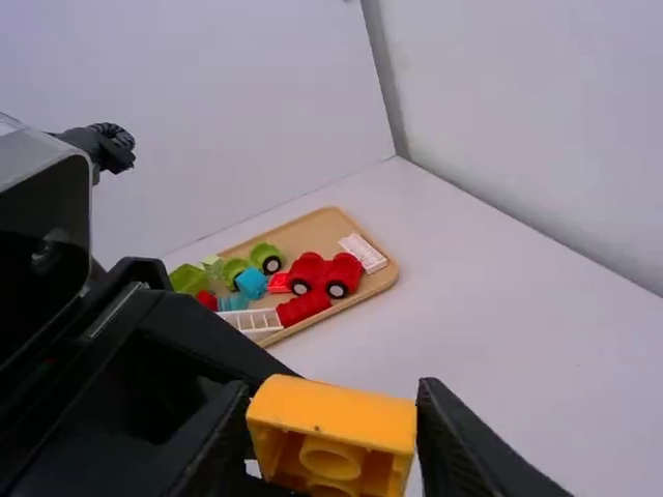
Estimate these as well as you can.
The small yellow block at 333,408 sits 8.1 centimeters from the camera.
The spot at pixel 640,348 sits 34.5 centimeters from the camera.
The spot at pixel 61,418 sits 9.3 centimeters from the camera.
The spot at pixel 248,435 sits 9.1 centimeters from the camera.
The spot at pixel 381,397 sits 8.3 centimeters from the camera.
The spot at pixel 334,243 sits 62.2 centimeters from the camera.
